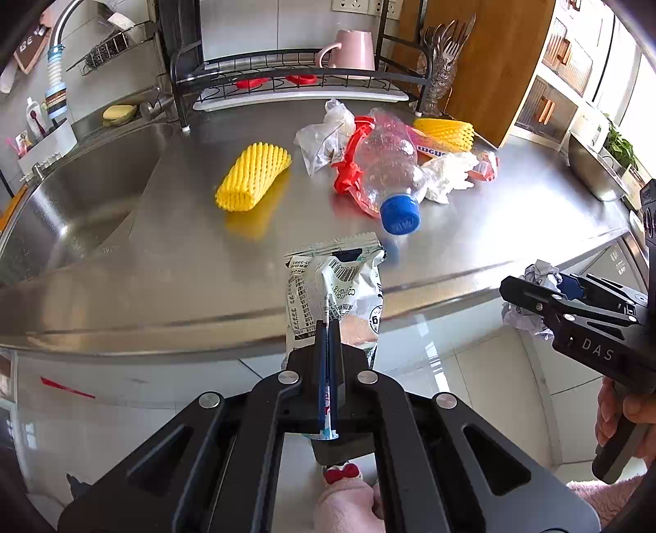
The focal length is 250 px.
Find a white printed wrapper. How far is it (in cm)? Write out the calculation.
Pixel: (333, 280)
Opposite edges: (287, 296), (382, 300)
Size in pixels = √((382 − 287)² + (300 − 296)²) = 95 px
Physical size ≈ 5.4 cm
Depth = focal length × physical size ÷ size in pixels = 250 × 5.4 ÷ 95 = 14.2 cm
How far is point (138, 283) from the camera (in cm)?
16.7
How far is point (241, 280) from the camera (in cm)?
17.8
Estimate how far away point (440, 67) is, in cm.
30.5
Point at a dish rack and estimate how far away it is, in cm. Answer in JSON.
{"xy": [219, 82], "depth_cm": 25.7}
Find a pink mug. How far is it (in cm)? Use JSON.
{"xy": [354, 47], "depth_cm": 32.1}
